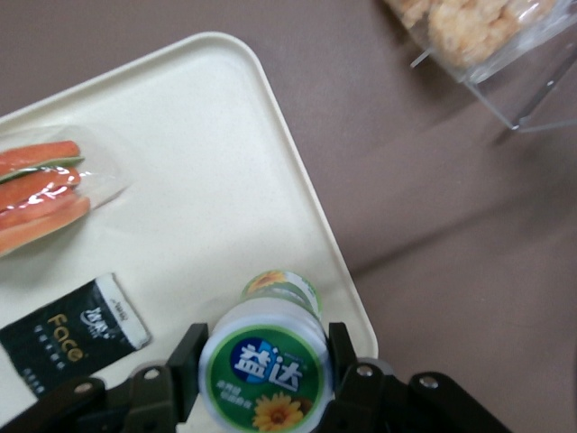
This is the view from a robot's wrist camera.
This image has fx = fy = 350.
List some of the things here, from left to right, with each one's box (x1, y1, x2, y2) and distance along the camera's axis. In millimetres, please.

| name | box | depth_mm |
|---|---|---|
| white tray | [0, 32, 377, 424] | 243 |
| dark green packet | [0, 274, 151, 397] | 218 |
| bagged orange carrot sticks | [0, 126, 127, 257] | 212 |
| clear plastic bag snack | [386, 0, 577, 83] | 189 |
| clear acrylic stand | [461, 23, 577, 132] | 246 |

